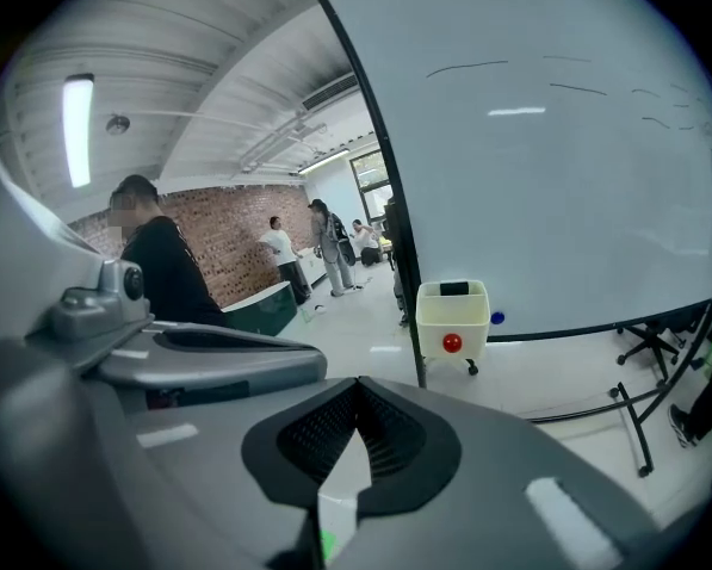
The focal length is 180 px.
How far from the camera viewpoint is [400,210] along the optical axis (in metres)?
0.30

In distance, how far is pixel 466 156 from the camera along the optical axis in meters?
0.22

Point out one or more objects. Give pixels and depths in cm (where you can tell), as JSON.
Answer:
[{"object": "eraser", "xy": [453, 287], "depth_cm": 30.5}, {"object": "box", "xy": [453, 321]}]

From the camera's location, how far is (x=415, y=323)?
0.36 meters

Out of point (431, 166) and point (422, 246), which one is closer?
point (431, 166)

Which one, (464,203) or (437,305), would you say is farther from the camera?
(437,305)

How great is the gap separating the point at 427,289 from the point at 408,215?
0.14m

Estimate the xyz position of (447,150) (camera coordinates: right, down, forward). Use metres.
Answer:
(0.144, -0.213, 0.229)

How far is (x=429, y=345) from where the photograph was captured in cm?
28.2

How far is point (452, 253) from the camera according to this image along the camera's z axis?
295 mm

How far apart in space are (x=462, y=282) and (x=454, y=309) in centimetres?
5.2

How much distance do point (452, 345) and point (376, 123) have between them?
1.290 feet

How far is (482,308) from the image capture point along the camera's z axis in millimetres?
271

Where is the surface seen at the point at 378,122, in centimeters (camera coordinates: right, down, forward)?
(3.8, -28.0, 24.8)

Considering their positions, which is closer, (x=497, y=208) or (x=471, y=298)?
(x=497, y=208)

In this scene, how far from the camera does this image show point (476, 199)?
24.2 centimetres

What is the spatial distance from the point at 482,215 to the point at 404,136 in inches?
7.14

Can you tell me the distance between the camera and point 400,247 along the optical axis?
324 millimetres
